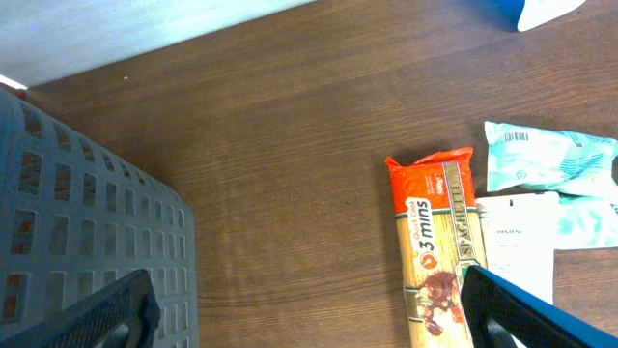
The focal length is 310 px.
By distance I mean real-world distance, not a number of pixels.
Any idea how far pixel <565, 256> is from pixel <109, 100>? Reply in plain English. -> The distance is about 25.8 in.
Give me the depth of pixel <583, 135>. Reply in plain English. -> It's about 13.0 in away.
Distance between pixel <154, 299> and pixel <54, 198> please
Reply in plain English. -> They're about 5.7 in apart.
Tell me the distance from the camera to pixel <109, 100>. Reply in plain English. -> 20.0 in or so.
